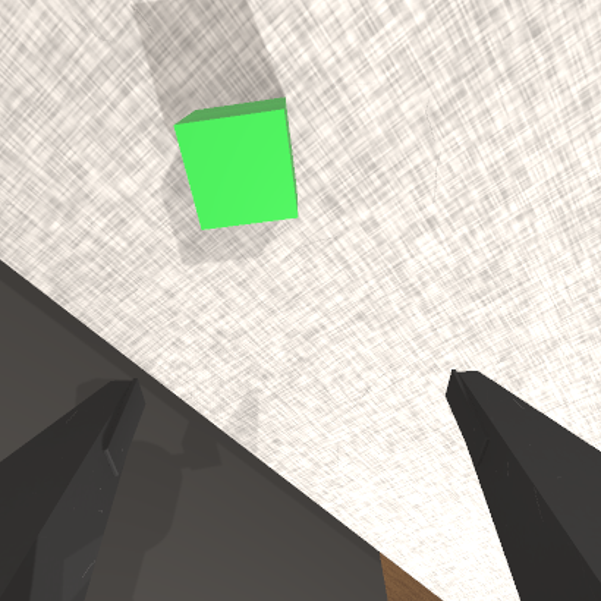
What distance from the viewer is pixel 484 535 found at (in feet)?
1.239

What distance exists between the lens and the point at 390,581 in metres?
2.318

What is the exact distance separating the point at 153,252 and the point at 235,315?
0.058 meters

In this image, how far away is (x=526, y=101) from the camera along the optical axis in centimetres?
19.1

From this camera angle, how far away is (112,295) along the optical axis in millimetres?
238

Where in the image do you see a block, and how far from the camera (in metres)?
(239, 163), 0.161 metres

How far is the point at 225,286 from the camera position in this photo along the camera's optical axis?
23.6 centimetres

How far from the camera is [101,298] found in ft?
0.782

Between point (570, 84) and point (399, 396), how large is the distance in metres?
0.195

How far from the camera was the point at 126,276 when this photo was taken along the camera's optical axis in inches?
9.11

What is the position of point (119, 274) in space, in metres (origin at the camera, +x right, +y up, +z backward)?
(-0.102, 0.014, -0.231)

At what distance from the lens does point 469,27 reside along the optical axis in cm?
17.6

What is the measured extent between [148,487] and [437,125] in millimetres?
376

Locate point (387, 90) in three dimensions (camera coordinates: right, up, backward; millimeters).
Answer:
(38, 93, -187)

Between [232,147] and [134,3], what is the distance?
0.074m
